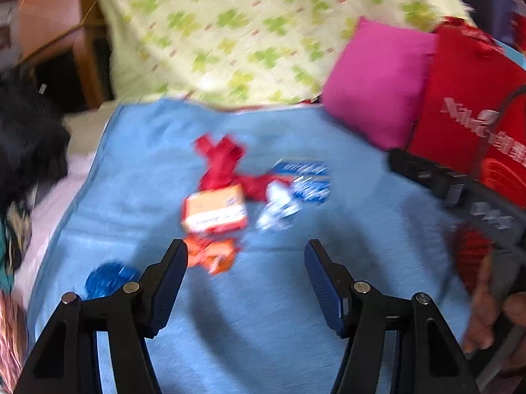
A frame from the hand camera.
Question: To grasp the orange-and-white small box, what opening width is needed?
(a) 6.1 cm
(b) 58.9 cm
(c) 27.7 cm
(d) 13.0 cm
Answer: (a) 6.1 cm

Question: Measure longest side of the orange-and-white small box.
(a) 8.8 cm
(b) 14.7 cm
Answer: (a) 8.8 cm

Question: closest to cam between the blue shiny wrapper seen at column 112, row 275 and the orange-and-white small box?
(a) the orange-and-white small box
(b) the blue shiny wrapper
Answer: (b) the blue shiny wrapper

